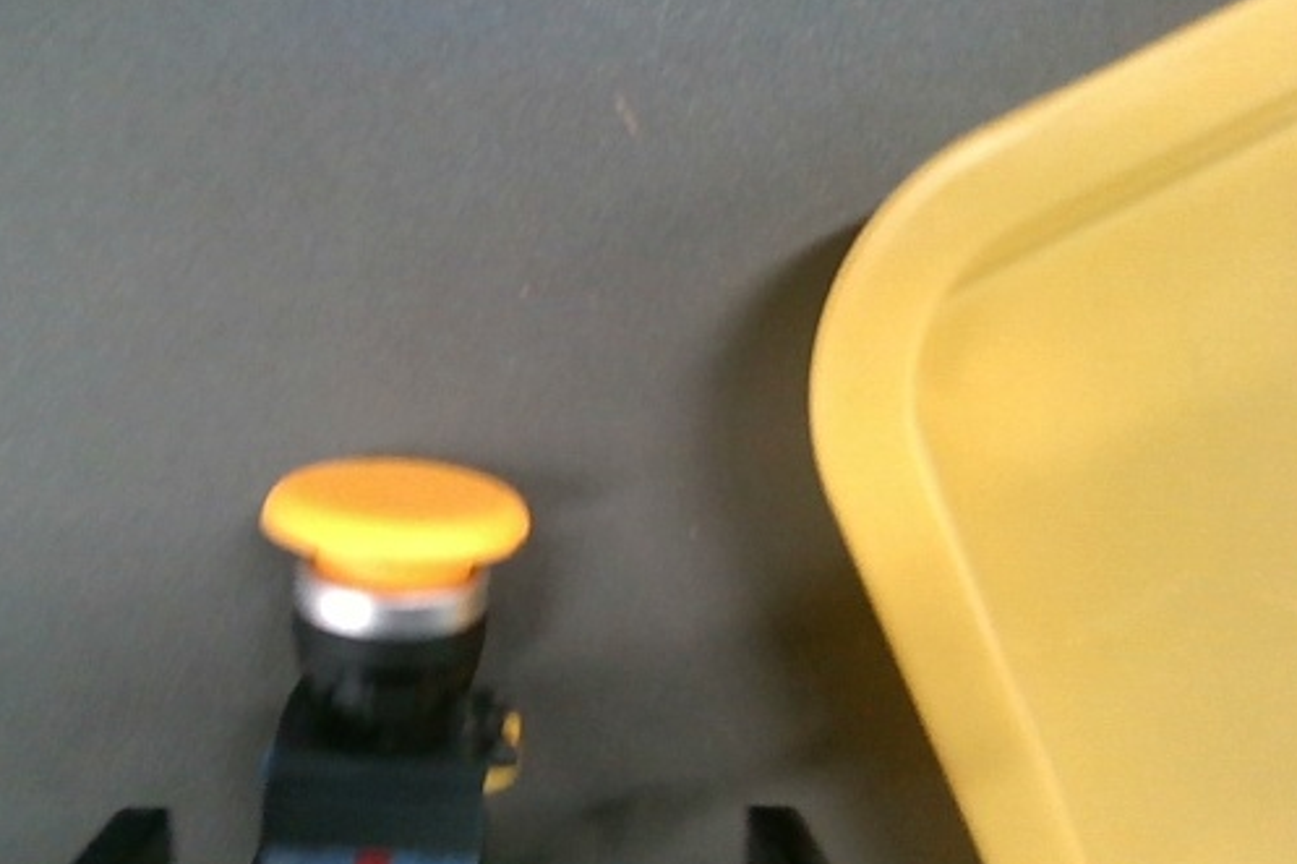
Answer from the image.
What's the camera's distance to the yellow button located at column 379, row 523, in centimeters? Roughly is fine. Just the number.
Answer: 14
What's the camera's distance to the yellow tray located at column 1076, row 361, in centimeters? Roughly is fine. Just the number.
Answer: 17
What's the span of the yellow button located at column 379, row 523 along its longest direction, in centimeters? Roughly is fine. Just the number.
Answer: 4
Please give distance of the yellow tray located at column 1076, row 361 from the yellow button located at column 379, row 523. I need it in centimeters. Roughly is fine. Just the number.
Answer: 12
